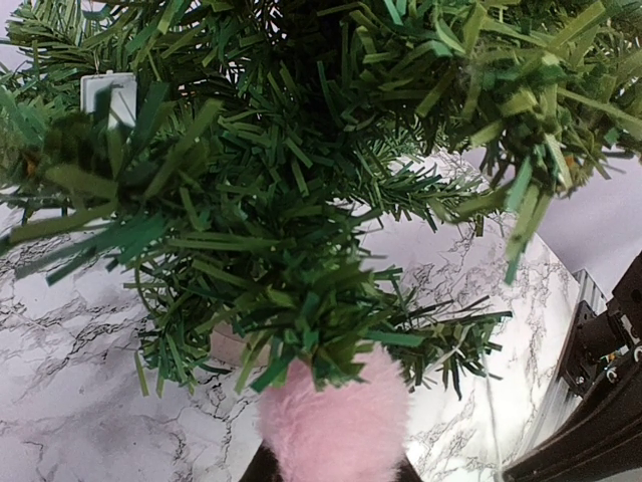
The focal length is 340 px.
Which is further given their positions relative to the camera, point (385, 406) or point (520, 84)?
point (385, 406)

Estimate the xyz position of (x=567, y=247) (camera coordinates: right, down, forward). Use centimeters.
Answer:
(46.4, 0.0, 54.2)

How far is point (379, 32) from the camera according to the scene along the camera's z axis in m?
0.064

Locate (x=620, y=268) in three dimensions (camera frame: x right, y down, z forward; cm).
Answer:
(58.0, 4.1, 49.6)

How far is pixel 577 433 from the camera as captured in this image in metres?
0.064

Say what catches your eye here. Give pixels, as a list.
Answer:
- low branches (282, 201)
- white tag (122, 99)

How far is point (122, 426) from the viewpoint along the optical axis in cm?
17.5

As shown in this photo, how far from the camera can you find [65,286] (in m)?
0.211

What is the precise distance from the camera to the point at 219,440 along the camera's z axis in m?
0.196

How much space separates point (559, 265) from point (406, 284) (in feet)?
1.223

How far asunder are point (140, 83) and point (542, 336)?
18.88 inches

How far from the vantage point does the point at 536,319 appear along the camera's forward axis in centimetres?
39.1

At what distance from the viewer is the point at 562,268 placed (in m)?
0.507

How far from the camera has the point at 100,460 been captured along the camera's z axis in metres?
0.155

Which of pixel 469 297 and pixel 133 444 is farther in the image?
pixel 469 297

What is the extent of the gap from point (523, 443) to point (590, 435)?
29.3cm

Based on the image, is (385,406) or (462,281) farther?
(462,281)

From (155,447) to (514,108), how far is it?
24.6cm
